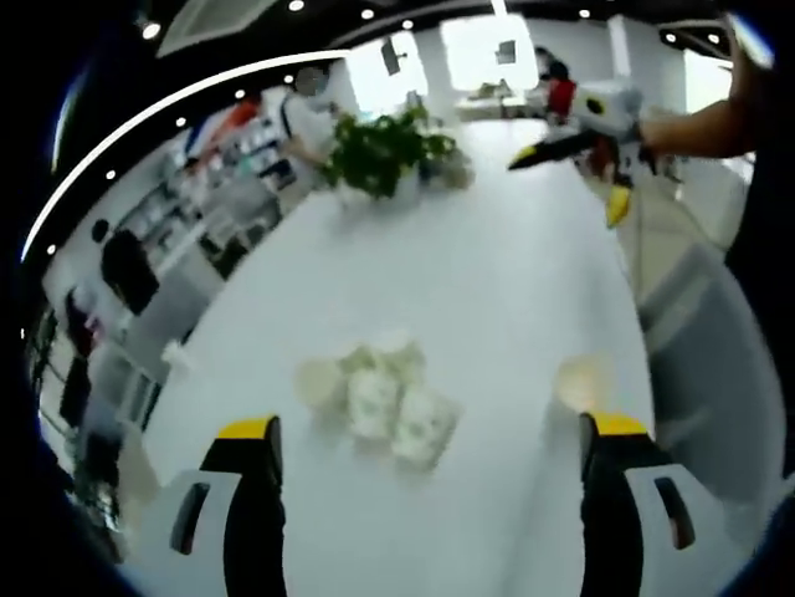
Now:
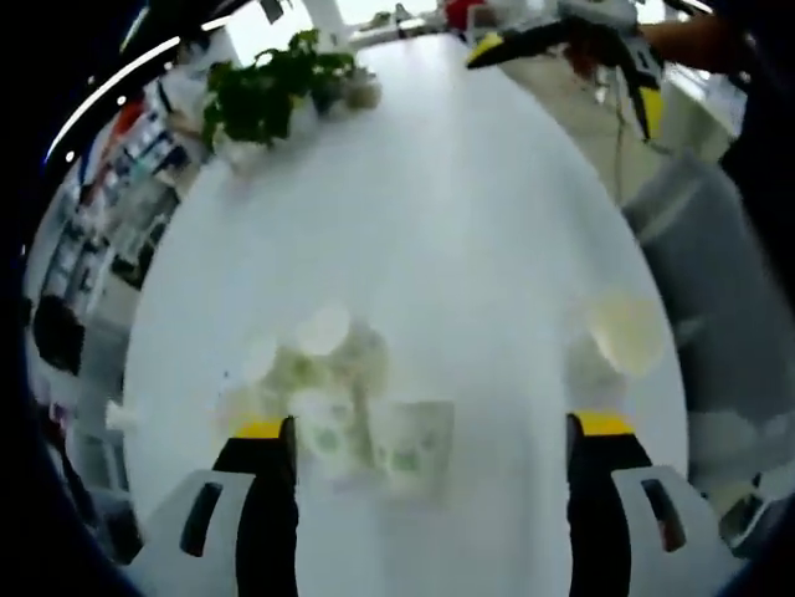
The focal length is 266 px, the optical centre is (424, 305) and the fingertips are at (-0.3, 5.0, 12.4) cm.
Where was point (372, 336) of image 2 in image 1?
[418, 353]
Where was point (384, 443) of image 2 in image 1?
[408, 417]
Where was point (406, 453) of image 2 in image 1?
[420, 425]
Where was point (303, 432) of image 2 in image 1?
[352, 401]
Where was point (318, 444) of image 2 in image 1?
[363, 410]
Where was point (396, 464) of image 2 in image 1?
[411, 432]
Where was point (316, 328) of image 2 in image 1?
[382, 339]
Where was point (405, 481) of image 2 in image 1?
[412, 447]
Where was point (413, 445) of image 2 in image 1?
[425, 422]
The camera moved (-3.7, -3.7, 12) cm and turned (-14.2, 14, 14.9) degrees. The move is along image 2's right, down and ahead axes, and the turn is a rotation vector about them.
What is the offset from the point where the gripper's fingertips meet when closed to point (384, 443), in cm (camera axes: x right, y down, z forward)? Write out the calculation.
Same point in image 1: (408, 417)
Lens distortion: small
With the camera's turn undone = (408, 417) rotated by (14.2, -14, -14.9) degrees = (365, 357)
Disparity in y = 357 − 443 = -86 px
Pixels from centre = 357 − 305 = 52 px
Depth = (focal length × move down − pixels from centre × move ahead) / disparity = (266 × (-3.7) − 52 × 12) / (-86) = (-984.2 − 624) / (-86) = -1608.2 / (-86) = 18.7 cm
Right of the camera ≈ -3.1 cm
Down from the camera ≈ 10.9 cm
Offset = (right, down, depth) − fingertips = (-3.1, 10.9, 18.7) − (-0.3, 5.0, 12.4) = (-2.8, 5.9, 6.3) cm
Is that point where the fingertips would close? no
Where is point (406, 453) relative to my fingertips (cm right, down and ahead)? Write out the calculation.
Same point in image 1: (420, 425)
Lens distortion: large, but it mostly cancels out here
With the camera's turn undone = (420, 425) rotated by (14.2, -14, -14.9) degrees = (378, 360)
Disparity in y = 360 − 453 = -93 px
Pixels from centre = 360 − 305 = 55 px
Depth = (focal length × move down − pixels from centre × move ahead) / disparity = (266 × (-3.7) − 55 × 12) / (-93) = (-984.2 − 660) / (-93) = -1644.2 / (-93) = 17.7 cm
Right of the camera ≈ -1.3 cm
Down from the camera ≈ 11.2 cm
Offset = (right, down, depth) − fingertips = (-1.3, 11.2, 17.7) − (-0.3, 5.0, 12.4) = (-1.0, 6.2, 5.3) cm
Is that point where the fingertips would close? no
